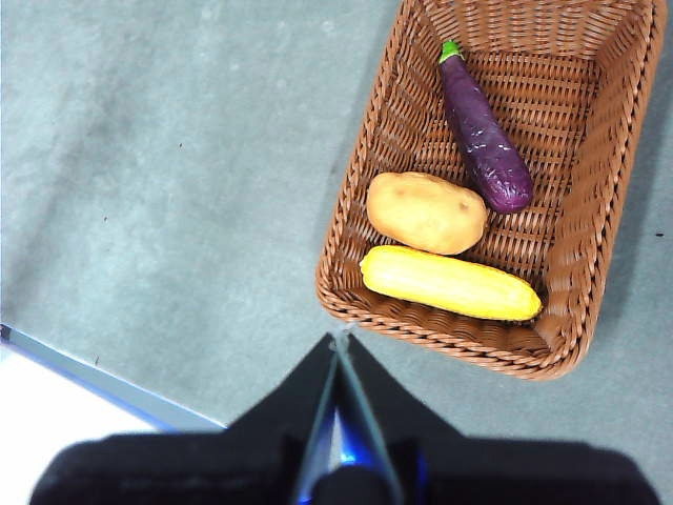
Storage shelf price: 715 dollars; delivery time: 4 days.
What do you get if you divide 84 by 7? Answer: Dividing 84 by 7 gives 12.
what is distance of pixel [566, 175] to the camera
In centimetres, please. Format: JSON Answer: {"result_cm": 37.1}
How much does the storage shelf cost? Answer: The storage shelf costs 715 dollars.
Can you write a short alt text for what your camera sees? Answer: A gripper points toward a brown woven basket holding an eggplant, a potato and a long yellow vegetable on a gray surface.
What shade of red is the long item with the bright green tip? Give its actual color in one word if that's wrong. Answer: Purple
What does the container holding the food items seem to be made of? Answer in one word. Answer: Wicker
